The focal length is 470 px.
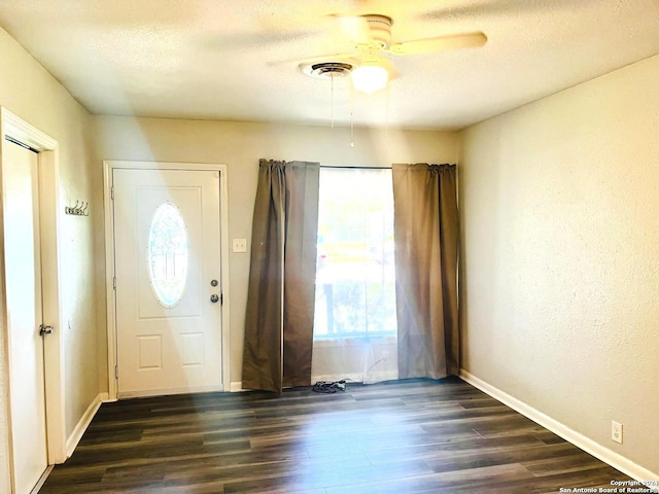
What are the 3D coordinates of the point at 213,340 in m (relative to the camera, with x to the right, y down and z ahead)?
(-1.04, 0.84, 4.23)

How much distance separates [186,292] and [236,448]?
1.54 m

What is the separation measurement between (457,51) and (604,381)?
7.26ft

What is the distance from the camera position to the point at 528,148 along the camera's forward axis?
11.9ft

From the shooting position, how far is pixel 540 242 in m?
3.52

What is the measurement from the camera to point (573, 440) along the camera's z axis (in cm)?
321

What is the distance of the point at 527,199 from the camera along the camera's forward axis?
3.64m

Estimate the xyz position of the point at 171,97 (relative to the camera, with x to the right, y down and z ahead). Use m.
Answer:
(-1.14, -1.08, 3.39)

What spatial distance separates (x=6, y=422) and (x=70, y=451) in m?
0.99

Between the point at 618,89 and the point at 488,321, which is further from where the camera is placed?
the point at 488,321

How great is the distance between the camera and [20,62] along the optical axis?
244cm

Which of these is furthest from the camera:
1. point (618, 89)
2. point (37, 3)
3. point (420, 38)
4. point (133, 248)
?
point (133, 248)

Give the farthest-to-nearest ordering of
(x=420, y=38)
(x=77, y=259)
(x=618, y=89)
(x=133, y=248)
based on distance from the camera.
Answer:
(x=133, y=248)
(x=77, y=259)
(x=618, y=89)
(x=420, y=38)

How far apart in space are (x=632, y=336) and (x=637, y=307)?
177 millimetres

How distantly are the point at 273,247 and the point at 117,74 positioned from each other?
6.15 feet

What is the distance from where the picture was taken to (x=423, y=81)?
10.2 ft

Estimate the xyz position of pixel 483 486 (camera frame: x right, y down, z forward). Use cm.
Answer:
(87, 136, 267)

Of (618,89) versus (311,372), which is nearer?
(618,89)

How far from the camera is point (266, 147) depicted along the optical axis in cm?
428

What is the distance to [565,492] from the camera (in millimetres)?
2607

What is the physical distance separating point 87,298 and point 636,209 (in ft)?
12.6

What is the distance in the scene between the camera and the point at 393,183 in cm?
449

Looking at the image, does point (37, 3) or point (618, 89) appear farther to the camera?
point (618, 89)
